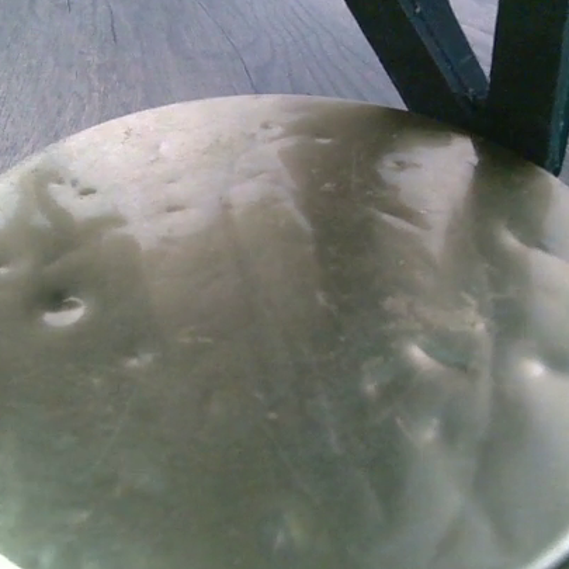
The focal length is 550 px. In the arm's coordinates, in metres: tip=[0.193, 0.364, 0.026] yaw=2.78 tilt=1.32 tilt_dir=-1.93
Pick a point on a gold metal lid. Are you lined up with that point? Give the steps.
Gold metal lid: pixel (252, 353)
Spot straight below the gripper: (271, 470)
Offset right in the picture ≈ -0.001 m
Offset up in the picture ≈ -0.017 m (as if seen from straight overhead; perspective puts the point's pixel above the landing spot)
Picture right, in the arm's axes = (cos(yaw), sin(yaw)) = (cos(2.78), sin(2.78)) = (-0.935, 0.354)
Picture up, in the arm's axes = (-sin(yaw), cos(yaw)) = (-0.354, -0.935)
Move = offset right × picture right + offset up × picture up = -0.001 × (-0.935, 0.354) + (-0.017) × (-0.354, -0.935) = (0.007, 0.016) m
Goal = tip + move = (0.193, 0.364) + (0.007, 0.016) = (0.200, 0.380) m
Distance to move = √(0.007² + 0.016²) = 0.017 m
Lined up (within 0.02 m)? 0.017 < 0.02, so yes
